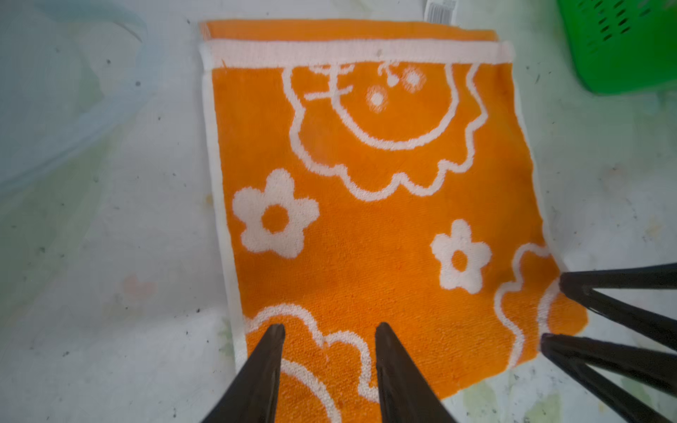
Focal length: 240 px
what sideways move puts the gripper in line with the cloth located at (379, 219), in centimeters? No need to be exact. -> right 4 cm
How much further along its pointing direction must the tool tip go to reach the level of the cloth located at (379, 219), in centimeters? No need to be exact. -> roughly 8 cm
